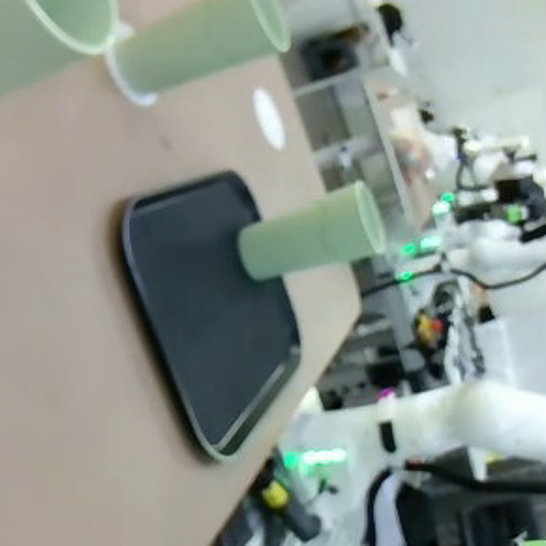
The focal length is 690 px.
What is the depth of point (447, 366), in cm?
257.5
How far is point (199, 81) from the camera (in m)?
0.836
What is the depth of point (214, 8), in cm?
59.0
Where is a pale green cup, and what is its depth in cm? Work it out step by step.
Position in the image: (338, 229)
Endpoints: (241, 254), (380, 215)
Apparent size = sqrt((380 - 241)^2 + (254 - 215)^2) = 144 px
Real size ≈ 17.2 cm
Distance = focal length * real size / apparent size = 690 * 17.2 / 144 = 82.4 cm
